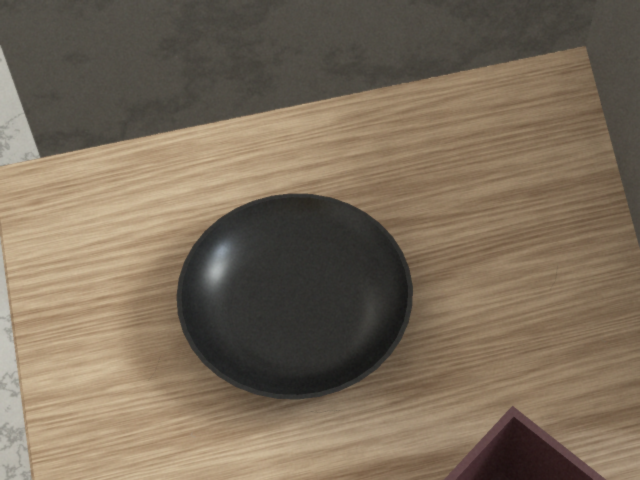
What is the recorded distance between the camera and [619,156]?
2.750 feet

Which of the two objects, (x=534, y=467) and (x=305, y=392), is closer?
(x=534, y=467)

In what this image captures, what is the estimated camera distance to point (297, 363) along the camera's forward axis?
2.521ft

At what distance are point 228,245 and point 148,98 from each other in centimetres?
52.6

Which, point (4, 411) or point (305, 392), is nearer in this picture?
point (305, 392)

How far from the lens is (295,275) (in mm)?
801

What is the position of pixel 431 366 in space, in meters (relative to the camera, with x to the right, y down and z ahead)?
(0.068, 0.077, 0.770)

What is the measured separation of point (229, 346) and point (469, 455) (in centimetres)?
18.2

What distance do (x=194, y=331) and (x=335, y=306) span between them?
3.53 inches

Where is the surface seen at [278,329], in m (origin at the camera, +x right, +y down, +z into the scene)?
(-0.025, 0.055, 0.781)

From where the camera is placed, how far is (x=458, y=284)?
0.80 metres

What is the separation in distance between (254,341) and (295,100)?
614 millimetres

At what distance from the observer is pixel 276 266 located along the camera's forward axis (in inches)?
31.68

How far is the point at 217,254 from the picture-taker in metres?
0.80

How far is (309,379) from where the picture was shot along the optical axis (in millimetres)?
756

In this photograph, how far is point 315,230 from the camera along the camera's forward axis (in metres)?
0.81

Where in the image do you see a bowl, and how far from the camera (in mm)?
(294, 296), 793 mm

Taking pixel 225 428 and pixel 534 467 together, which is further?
pixel 225 428
